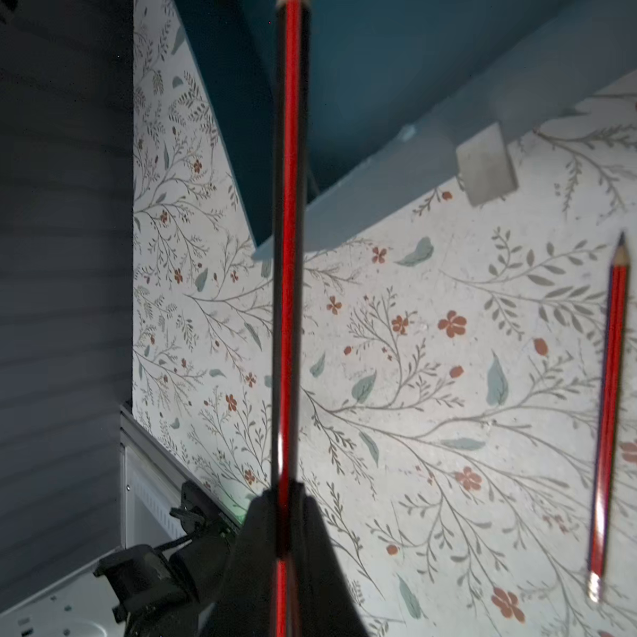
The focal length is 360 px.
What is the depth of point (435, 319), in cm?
24.0
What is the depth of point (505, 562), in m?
0.22
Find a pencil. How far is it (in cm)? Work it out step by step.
Position in the image: (619, 264)
Edge pixels: (593, 602), (622, 233)
Span in pixels = √((622 − 593)² + (602 − 233)²) = 370 px
True span ≈ 18.4 cm
Distance = focal length × true span ÷ span in pixels = 360 × 18.4 ÷ 370 = 17.9 cm
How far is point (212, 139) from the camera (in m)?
0.38
